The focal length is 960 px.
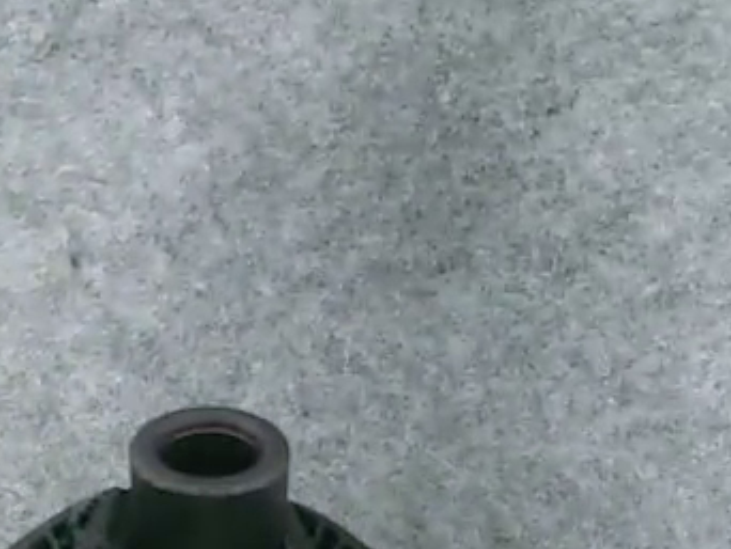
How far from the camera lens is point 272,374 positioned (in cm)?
27.8

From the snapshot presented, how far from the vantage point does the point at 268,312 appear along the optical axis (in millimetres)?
281

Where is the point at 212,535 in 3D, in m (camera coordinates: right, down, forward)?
(-0.019, 0.032, 0.115)

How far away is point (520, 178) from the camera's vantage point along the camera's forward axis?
0.954 feet

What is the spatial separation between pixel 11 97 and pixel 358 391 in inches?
5.50

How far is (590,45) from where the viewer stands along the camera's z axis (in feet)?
0.980

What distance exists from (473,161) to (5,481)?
16.7cm

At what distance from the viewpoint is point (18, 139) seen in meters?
0.291

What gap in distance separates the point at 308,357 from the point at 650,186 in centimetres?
10.9

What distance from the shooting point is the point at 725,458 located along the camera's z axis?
0.902 feet

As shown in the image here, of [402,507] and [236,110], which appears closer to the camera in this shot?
[402,507]

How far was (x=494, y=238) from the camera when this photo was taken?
0.287 m

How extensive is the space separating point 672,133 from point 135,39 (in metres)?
0.161

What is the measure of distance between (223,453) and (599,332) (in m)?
0.175

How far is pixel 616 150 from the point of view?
293 mm

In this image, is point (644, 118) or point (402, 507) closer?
point (402, 507)

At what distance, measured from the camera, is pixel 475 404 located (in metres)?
0.277

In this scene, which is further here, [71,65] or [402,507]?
[71,65]

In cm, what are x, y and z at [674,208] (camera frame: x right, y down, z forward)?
(8.7, -1.8, 28.9)

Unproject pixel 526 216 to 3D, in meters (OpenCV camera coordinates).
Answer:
(0.046, -0.016, 0.288)
